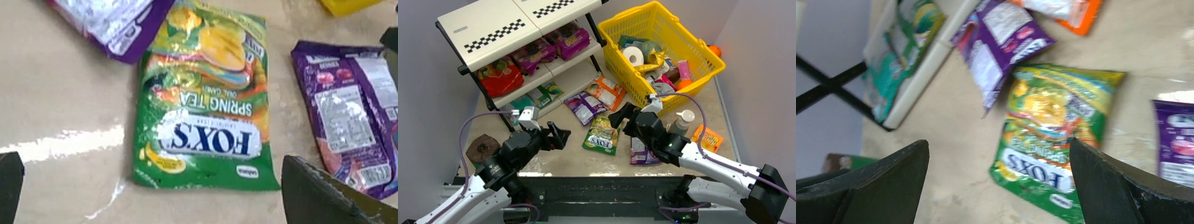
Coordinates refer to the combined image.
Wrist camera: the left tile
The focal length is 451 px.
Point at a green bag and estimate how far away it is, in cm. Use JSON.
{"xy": [205, 99], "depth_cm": 35.4}
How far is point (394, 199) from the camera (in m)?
0.46
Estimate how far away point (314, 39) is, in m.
0.48
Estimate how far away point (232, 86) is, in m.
0.37
